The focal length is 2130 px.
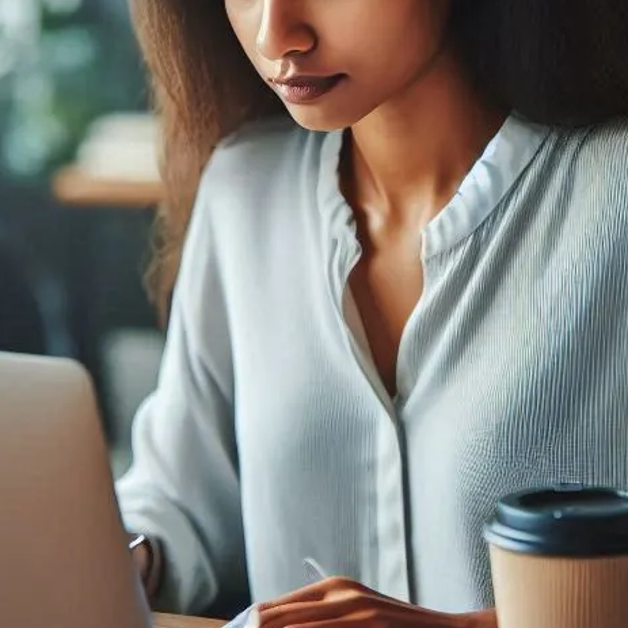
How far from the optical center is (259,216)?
1763 millimetres

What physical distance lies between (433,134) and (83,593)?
0.72m

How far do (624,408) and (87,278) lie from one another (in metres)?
3.62

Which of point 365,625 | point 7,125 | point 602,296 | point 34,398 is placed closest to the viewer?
point 34,398

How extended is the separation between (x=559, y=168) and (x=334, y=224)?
0.20 metres

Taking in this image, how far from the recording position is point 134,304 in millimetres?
5364

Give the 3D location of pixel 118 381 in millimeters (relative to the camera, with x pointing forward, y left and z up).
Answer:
(4970, 456, -158)

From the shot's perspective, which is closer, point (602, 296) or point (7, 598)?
point (7, 598)

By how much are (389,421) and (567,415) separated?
0.45 ft

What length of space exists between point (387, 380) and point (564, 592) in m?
0.65

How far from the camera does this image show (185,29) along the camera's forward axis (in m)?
1.71

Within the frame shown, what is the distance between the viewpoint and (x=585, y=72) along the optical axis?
1610 mm

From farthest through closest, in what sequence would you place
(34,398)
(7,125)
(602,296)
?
(7,125) > (602,296) > (34,398)

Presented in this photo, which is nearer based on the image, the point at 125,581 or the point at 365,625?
the point at 125,581

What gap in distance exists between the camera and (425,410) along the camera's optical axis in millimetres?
1602

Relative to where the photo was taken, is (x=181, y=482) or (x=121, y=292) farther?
(x=121, y=292)

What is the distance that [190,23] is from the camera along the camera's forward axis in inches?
67.5

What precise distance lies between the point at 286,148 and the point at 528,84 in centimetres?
26

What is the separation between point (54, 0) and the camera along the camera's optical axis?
4722mm

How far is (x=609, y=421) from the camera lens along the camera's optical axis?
5.12 ft

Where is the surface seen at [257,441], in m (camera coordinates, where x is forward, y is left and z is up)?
(1.69, 0.05, -0.10)

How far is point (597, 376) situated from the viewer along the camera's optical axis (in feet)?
5.11

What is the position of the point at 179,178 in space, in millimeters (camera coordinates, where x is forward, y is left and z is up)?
(1824, 115, 117)
